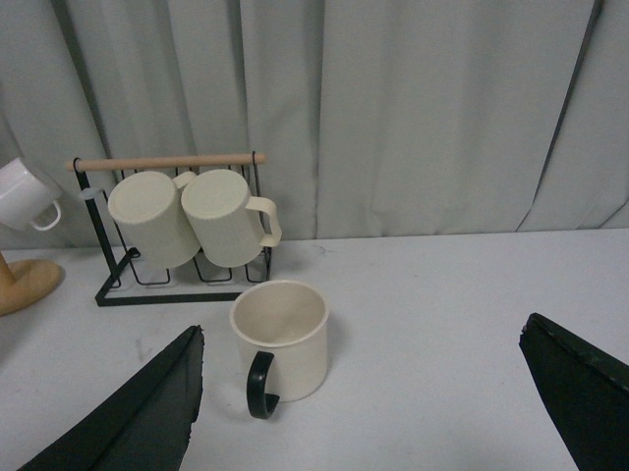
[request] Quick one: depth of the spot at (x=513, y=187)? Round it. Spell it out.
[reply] Fifty-eight centimetres.
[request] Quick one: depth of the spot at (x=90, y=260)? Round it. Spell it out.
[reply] Sixty centimetres.
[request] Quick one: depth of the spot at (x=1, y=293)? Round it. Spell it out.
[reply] Fifty-one centimetres.
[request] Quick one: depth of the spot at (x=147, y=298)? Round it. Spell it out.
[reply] Fifty-one centimetres.
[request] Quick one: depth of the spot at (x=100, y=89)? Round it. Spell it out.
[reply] Forty-nine centimetres.
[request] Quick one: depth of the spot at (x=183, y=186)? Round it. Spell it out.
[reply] Forty-four centimetres.
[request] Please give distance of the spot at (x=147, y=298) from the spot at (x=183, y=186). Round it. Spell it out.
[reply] Seventeen centimetres.
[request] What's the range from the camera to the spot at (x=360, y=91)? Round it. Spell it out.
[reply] Forty-eight centimetres.
